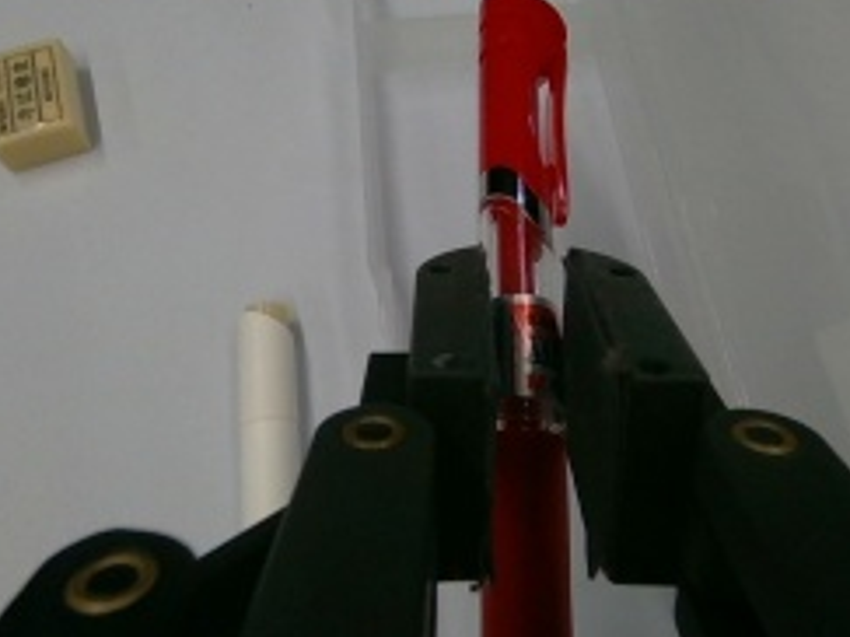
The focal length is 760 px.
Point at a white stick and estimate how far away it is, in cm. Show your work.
Position in the image: (264, 330)
Endpoints: (239, 413), (299, 413)
Apparent span = 299 - 239 = 60 px
Physical span ≈ 1.3 cm
Distance = focal length * physical span / apparent span = 760 * 1.3 / 60 = 16.5 cm
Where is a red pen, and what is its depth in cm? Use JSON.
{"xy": [522, 29], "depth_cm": 12.1}
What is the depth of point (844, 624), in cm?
4.8
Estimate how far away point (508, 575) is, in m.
0.082
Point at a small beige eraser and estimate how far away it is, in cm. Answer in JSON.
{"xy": [33, 92], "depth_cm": 20.5}
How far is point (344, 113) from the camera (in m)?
0.216
